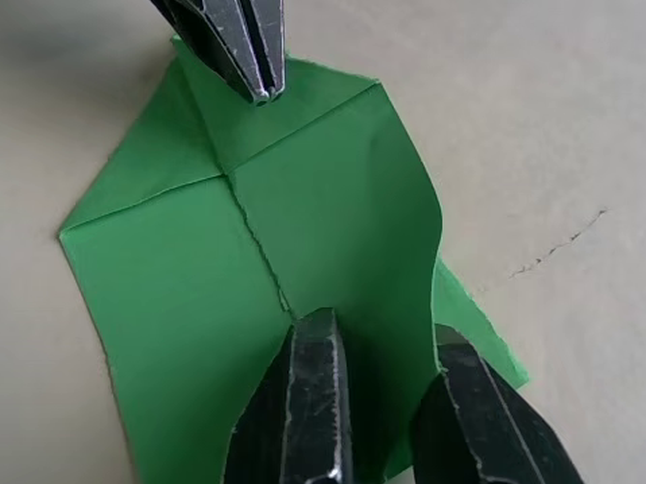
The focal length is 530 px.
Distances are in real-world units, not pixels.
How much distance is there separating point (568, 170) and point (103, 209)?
0.106 metres

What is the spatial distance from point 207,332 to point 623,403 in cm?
8.0

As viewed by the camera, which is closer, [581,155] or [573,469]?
[573,469]

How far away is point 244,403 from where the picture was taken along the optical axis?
0.097 m

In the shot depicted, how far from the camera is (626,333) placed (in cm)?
10.1

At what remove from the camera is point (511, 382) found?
97 mm

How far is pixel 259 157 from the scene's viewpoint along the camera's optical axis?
0.125m

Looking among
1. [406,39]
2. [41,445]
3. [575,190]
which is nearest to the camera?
[41,445]

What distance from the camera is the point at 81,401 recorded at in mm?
98

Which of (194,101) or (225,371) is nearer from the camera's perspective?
(225,371)

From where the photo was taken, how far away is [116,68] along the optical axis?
142 millimetres

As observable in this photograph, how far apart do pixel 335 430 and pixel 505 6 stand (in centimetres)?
13.4

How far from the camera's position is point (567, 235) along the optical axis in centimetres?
11.3

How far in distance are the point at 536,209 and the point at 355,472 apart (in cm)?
6.9

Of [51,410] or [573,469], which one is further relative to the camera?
[51,410]

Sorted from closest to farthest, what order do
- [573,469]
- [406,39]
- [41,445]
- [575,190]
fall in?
1. [573,469]
2. [41,445]
3. [575,190]
4. [406,39]

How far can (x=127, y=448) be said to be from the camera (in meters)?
0.094

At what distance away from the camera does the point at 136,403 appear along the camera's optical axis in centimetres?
9.8

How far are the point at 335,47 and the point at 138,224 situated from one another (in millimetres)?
69

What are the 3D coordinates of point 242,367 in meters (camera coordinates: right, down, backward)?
(-0.016, 0.024, -0.101)

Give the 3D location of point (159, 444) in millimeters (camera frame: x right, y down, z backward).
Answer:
(-30, 37, -94)

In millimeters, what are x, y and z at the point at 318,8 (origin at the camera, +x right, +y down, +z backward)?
(-1, -65, -149)
